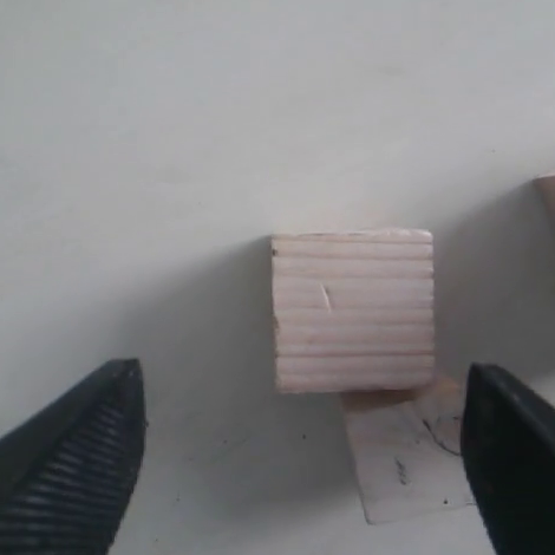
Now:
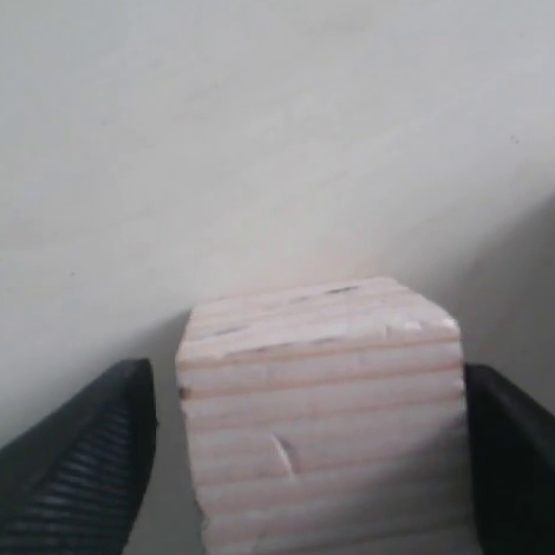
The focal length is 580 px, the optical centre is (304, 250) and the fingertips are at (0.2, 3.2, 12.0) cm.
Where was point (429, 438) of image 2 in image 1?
[411, 299]
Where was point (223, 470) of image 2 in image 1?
[292, 300]
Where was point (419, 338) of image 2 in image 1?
[409, 240]
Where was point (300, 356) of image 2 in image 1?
[341, 241]
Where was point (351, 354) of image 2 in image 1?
[369, 244]
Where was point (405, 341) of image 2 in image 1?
[400, 241]
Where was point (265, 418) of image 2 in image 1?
[318, 274]
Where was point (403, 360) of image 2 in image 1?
[399, 251]
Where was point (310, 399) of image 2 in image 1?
[344, 267]
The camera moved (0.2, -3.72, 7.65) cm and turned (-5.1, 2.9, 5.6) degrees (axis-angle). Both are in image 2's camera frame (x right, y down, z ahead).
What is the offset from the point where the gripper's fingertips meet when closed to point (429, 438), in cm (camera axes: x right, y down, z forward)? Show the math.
In image 1: (411, 299)
Lens distortion: small
With the camera's turn undone = (411, 299) rotated by (5.1, -2.9, -5.6) degrees = (382, 238)
Disparity in y = 238 - 438 = -200 px
Pixels from centre = 238 - 250 = -12 px
Depth = (focal length × move down - pixels from centre × move ahead) / disparity = (580 × (-3.72) - (-12) × 7.65) / (-200) = (-2157.6 - (-91.8)) / (-200) = -2065.8 / (-200) = 10.3 cm
Right of the camera = (x - centre x) × depth / focal length = (429 - 304) × 10.3 / 580 = 2.2 cm
Down from the camera = (y - centre y) × depth / focal length = (438 - 250) × 10.3 / 580 = 3.3 cm
Offset = (right, down, depth) - fingertips = (2.2, 3.3, 10.3) - (0.2, 3.2, 12.0) = (2.0, 0.1, -1.7) cm
Is that point where the fingertips would close? maybe
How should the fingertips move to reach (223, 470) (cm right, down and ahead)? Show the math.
In image 1: (292, 300)
Lens distortion: small
With the camera's turn undone = (292, 300) rotated by (5.1, -2.9, -5.6) degrees = (265, 251)
Disparity in y = 251 - 470 = -219 px
Pixels from centre = 251 - 250 = 1 px
Depth = (focal length × move down - pixels from centre × move ahead) / disparity = (580 × (-3.72) - 1 × 7.65) / (-219) = (-2157.6 - 7.65) / (-219) = -2165.25 / (-219) = 9.9 cm
Right of the camera = (x - centre x) × depth / focal length = (223 - 304) × 9.9 / 580 = -1.4 cm
Down from the camera = (y - centre y) × depth / focal length = (470 - 250) × 9.9 / 580 = 3.8 cm
Offset = (right, down, depth) - fingertips = (-1.4, 3.8, 9.9) - (0.2, 3.2, 12.0) = (-1.6, 0.6, -2.1) cm
Is that point where the fingertips would close? yes
